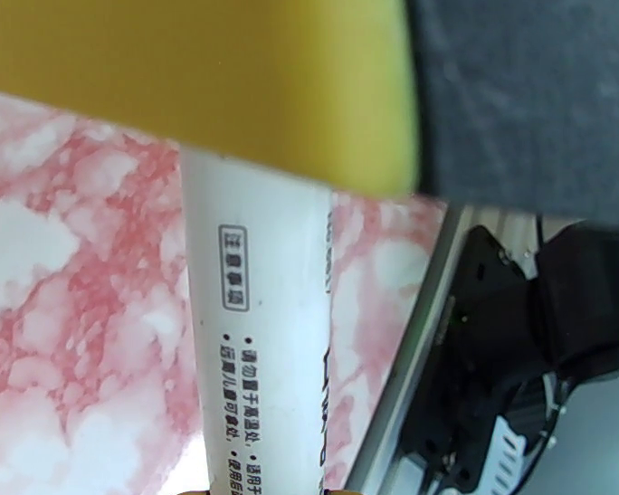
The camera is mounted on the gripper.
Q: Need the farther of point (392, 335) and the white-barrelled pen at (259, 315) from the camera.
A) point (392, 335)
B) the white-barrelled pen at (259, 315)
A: A)
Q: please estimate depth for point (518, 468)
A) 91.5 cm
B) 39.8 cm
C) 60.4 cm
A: B)
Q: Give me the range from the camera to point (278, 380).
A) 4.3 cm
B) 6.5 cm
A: B)
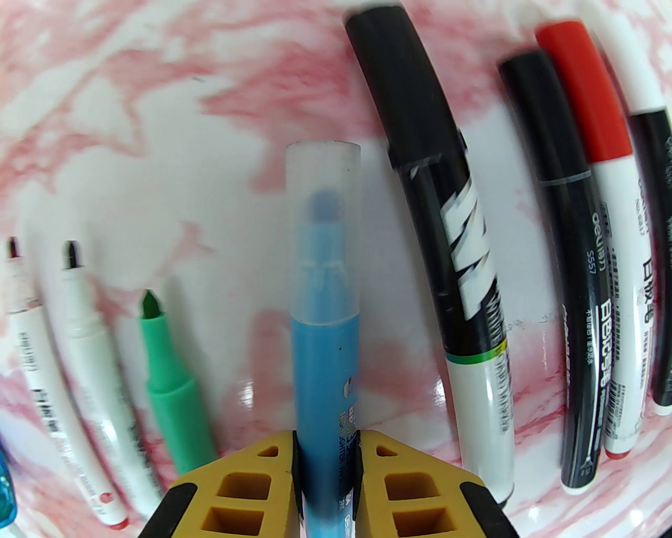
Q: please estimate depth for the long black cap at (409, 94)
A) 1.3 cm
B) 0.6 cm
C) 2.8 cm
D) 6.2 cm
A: D)
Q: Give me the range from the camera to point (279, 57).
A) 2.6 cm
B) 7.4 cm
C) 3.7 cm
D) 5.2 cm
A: B)
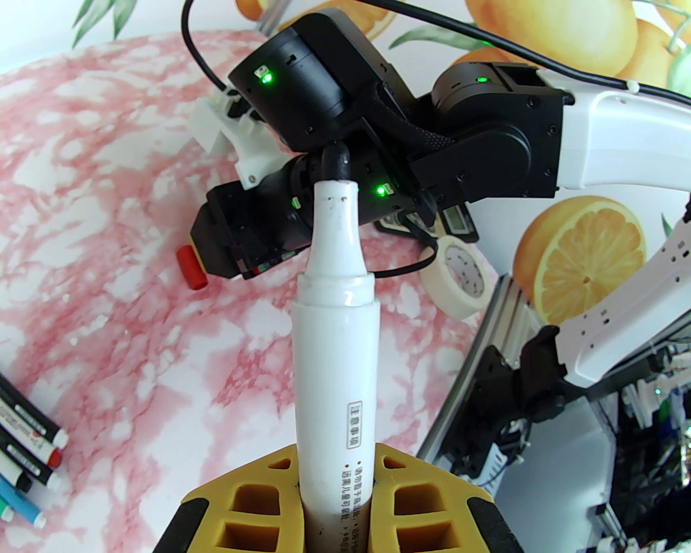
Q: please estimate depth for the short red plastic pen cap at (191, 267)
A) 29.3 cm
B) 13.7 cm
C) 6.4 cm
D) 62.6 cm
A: A)
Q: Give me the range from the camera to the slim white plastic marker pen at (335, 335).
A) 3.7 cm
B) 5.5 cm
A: B)
